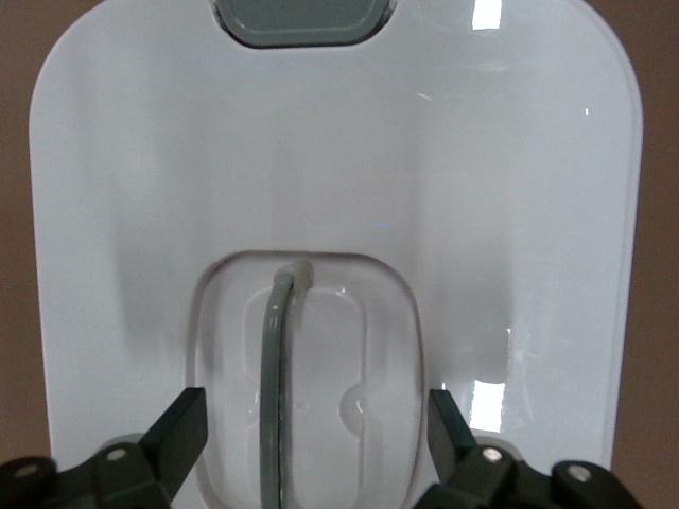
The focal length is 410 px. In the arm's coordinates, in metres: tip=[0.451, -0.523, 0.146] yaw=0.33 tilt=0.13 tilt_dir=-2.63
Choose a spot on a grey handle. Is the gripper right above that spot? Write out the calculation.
Grey handle: pixel (276, 361)
Going straight down, the gripper lands at: (317, 414)
Gap right in the picture ≈ -0.014 m
Gap up in the picture ≈ 0.024 m
Picture right, in the arm's axes = (cos(yaw), sin(yaw)) = (cos(0.33), sin(0.33)) = (0.946, 0.324)
Picture up, in the arm's axes = (-sin(yaw), cos(yaw)) = (-0.324, 0.946)
Move = gap right · picture right + gap up · picture up = -0.014 · (0.946, 0.324) + 0.024 · (-0.324, 0.946) = (-0.021, 0.018) m
New position = tip + move = (0.451, -0.523) + (-0.021, 0.018) = (0.430, -0.505) m
Length of the move = √((-0.021)² + 0.018²) = 0.028 m
Lined up (within 0.02 m)? 0.028 ≥ 0.02, so no
